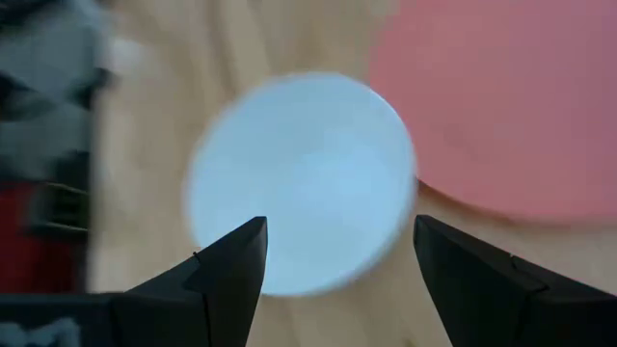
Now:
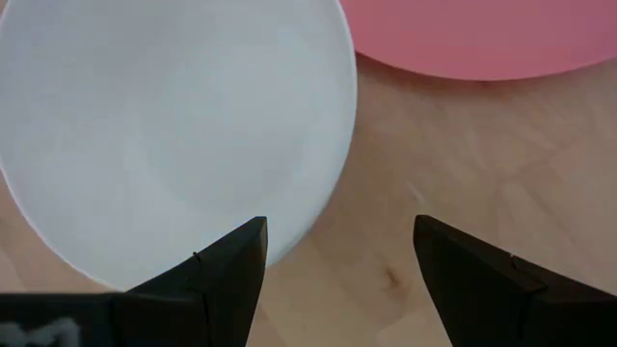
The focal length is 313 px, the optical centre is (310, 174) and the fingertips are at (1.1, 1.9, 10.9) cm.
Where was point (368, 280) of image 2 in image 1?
[390, 342]
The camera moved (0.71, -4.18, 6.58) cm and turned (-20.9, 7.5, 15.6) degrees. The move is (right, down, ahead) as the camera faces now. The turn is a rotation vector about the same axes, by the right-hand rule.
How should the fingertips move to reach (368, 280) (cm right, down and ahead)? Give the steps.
Match in image 1: (390, 342)
Lens distortion: small
Without the rotation = (390, 342) rotated by (20.9, -7.5, -15.6) degrees = (364, 195)
Parallax in y = 195 − 280 = -85 px
Pixels from centre = 195 − 174 = 21 px
Depth = (focal length × move down − pixels from centre × move ahead) / parallax = (313 × (-4.18) − 21 × 6.58) / (-85) = (-1308.34 − 138.18) / (-85) = -1446.52 / (-85) = 17.0 cm
Right of the camera = (x − centre x) × depth / focal length = (368 − 310) × 17.0 / 313 = 3.2 cm
Down from the camera = (y − centre y) × depth / focal length = (280 − 174) × 17.0 / 313 = 5.8 cm
From the fingertips = (right, down, depth) − fingertips = (3.2, 5.8, 17.0) − (1.1, 1.9, 10.9) = (2.1, 3.9, 6.1) cm
Would closing now pinch that exact spot? no
